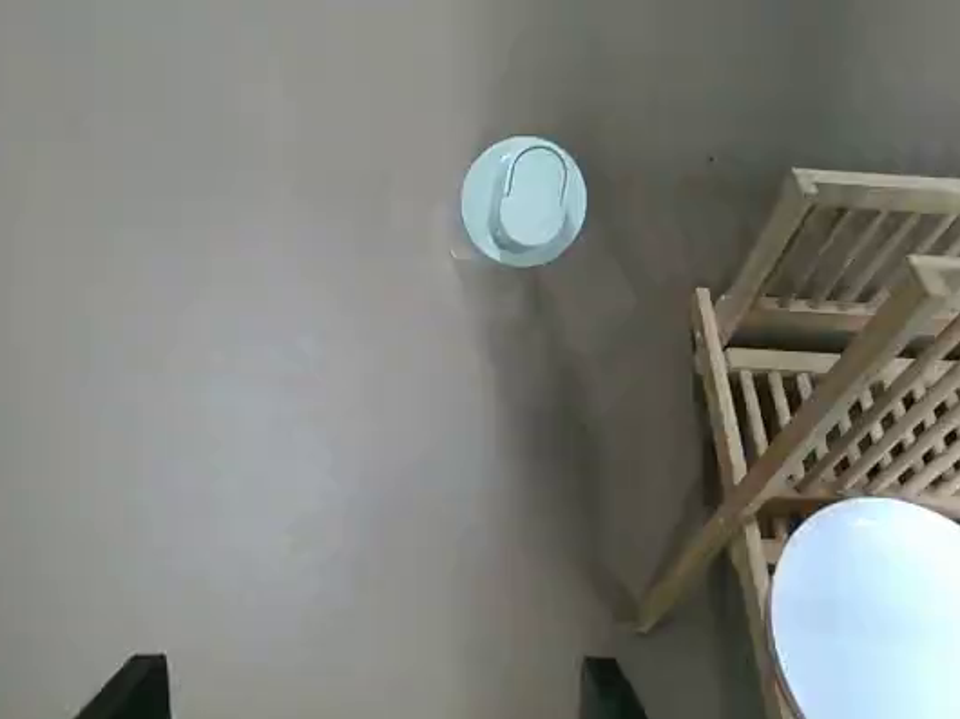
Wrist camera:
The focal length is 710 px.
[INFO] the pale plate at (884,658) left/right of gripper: Right
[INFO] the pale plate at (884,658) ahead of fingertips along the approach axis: 27 centimetres
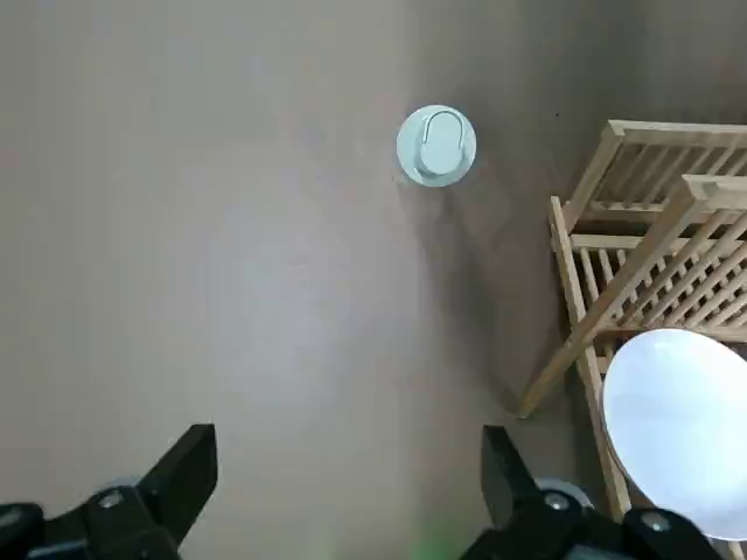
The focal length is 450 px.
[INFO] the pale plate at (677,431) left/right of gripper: Right
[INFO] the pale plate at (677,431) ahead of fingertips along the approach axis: 26 centimetres
